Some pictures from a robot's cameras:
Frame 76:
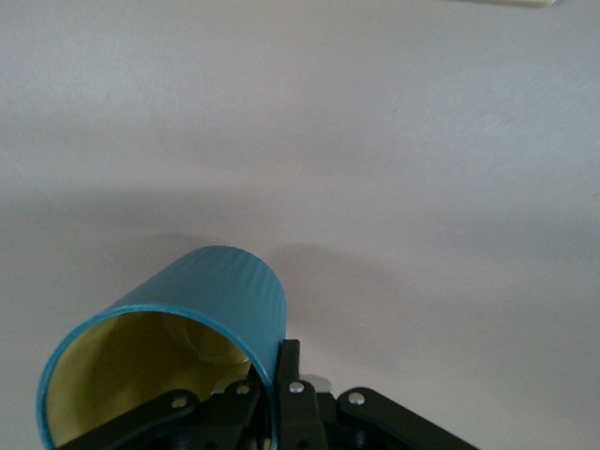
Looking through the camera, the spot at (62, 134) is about 278 millimetres away.
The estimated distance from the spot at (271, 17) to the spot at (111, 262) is 226 millimetres.
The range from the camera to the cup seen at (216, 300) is 136 millimetres.
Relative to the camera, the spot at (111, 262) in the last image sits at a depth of 295 millimetres.
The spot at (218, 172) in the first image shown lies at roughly 275 millimetres from the camera.
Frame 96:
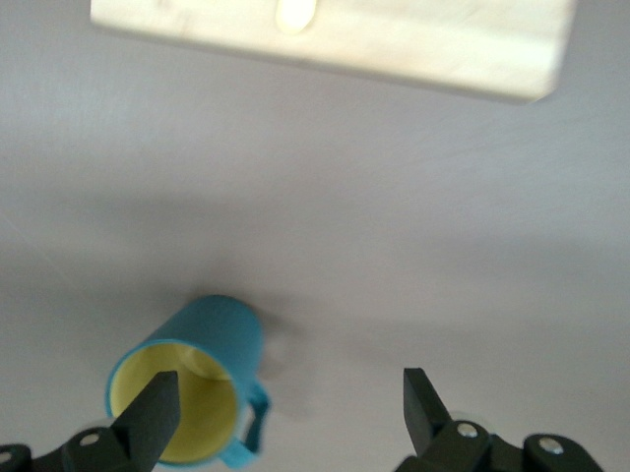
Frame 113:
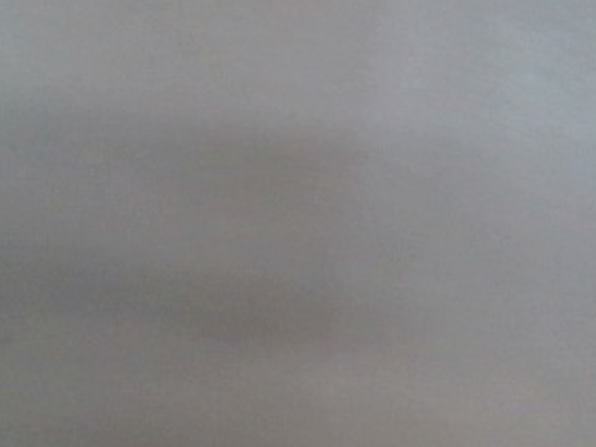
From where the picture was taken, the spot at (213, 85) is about 481 millimetres away.
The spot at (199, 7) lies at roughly 476 millimetres from the camera.
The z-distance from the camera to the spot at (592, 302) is 464 millimetres.
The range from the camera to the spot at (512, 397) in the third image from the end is 299 millimetres.
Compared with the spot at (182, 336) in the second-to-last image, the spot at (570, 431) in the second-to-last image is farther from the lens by 91 millimetres.
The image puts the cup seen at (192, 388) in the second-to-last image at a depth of 282 millimetres.
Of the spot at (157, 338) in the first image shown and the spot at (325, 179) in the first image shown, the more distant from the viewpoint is the spot at (325, 179) in the first image shown.
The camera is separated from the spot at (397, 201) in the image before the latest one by 291 millimetres.
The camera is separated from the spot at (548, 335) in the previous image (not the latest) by 307 millimetres.
